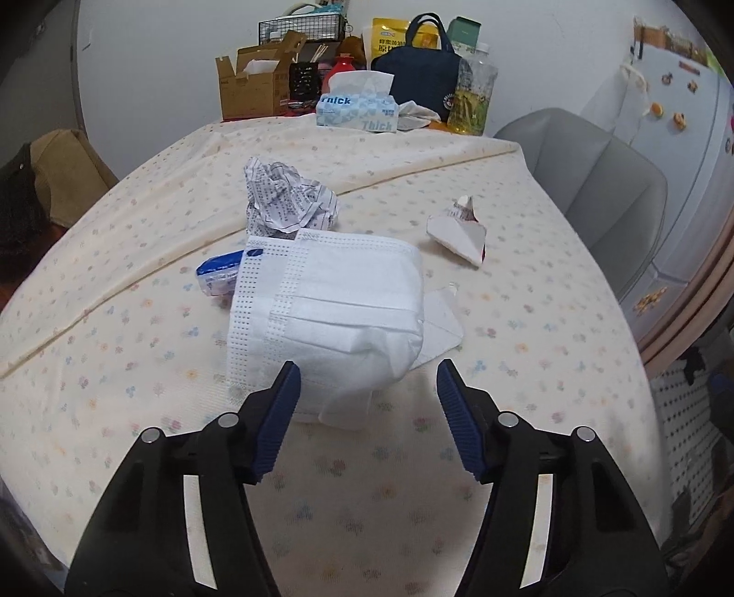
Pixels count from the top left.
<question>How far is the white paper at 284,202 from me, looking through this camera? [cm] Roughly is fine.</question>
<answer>18 centimeters</answer>
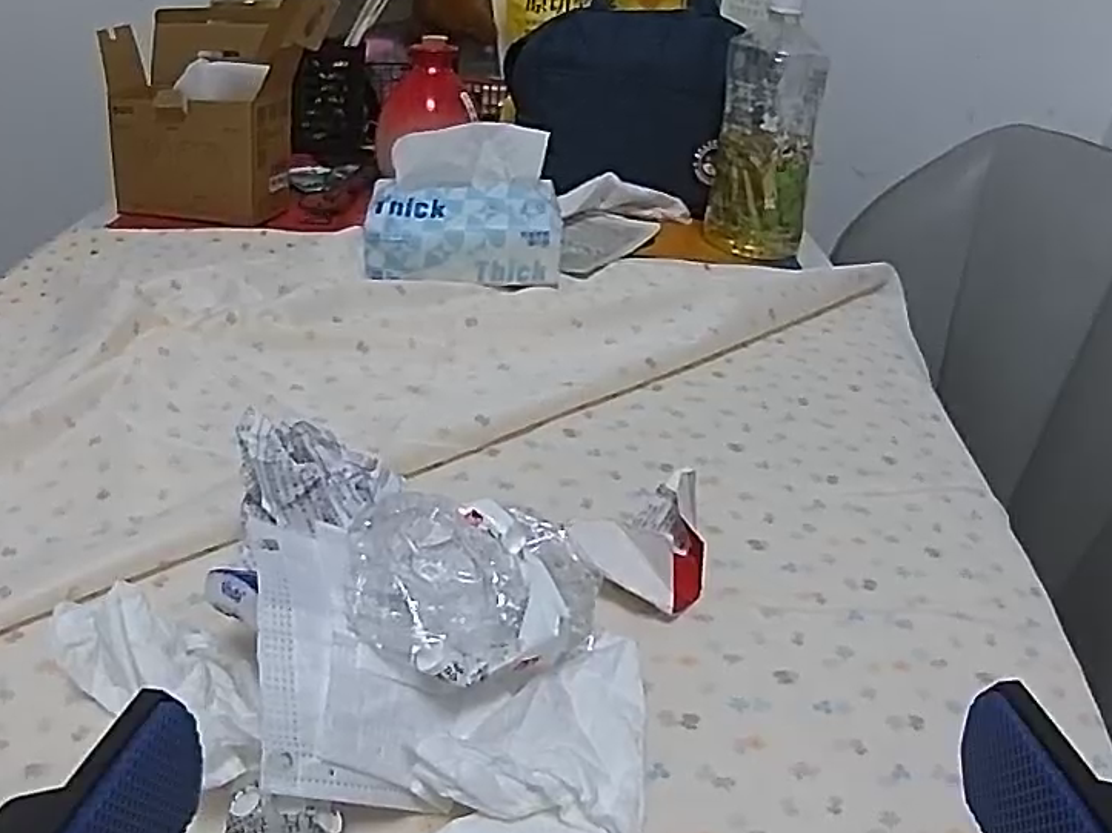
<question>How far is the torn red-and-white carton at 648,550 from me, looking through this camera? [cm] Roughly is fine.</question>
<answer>38 centimeters</answer>
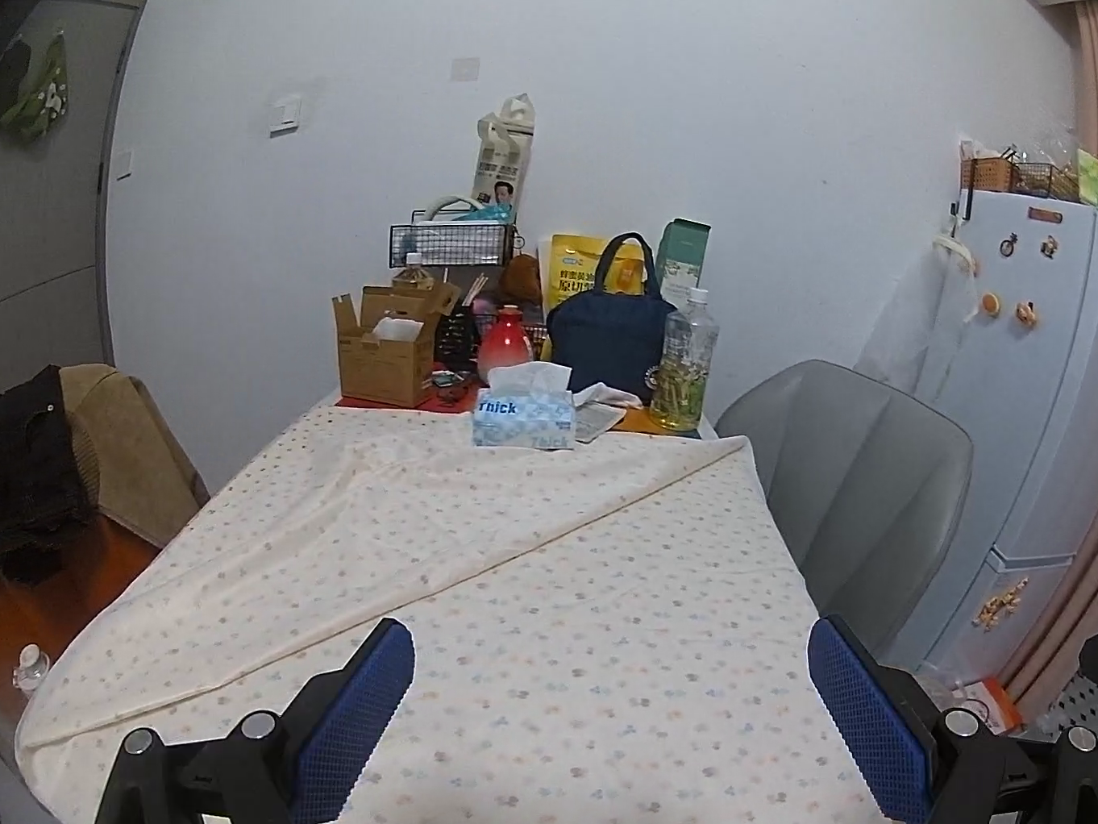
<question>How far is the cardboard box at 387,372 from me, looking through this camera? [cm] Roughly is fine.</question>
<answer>72 centimeters</answer>
